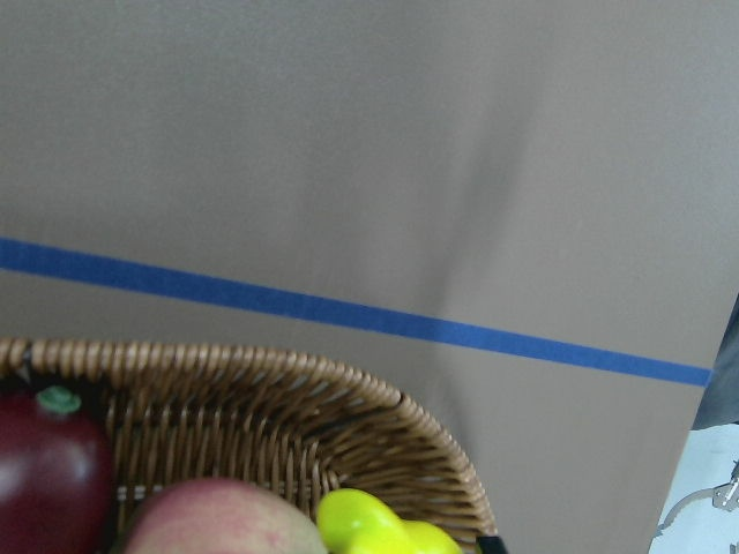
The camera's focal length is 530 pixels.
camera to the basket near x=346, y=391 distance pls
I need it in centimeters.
17.4cm.

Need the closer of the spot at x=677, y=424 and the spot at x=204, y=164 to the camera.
The spot at x=204, y=164.

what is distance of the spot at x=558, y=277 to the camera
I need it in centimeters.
24.1cm.

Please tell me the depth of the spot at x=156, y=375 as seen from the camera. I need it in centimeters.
15.5cm.

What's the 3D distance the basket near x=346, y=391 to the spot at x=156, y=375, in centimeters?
5.9cm.

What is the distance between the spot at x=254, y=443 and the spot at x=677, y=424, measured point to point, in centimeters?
23.1cm.

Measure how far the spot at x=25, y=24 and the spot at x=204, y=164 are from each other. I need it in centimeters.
6.3cm.

